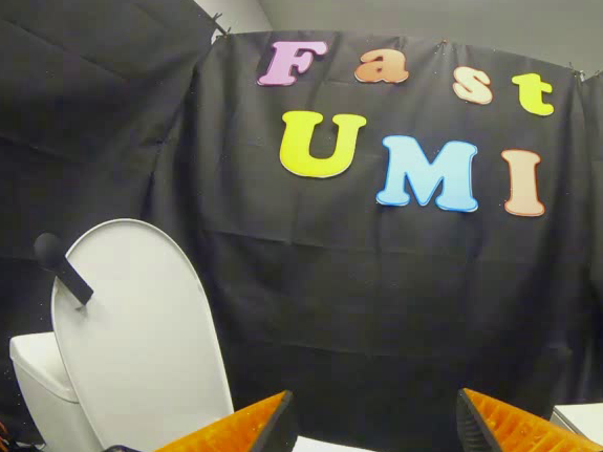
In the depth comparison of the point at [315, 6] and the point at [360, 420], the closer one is the point at [360, 420].
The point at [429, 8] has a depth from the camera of 157.0 centimeters.
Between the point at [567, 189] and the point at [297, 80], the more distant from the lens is the point at [297, 80].
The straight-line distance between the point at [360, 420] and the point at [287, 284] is 63.5 centimeters.
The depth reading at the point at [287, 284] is 117.0 centimeters.
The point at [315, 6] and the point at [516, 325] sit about 235.1 centimeters from each other.
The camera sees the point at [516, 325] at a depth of 99.6 centimeters.
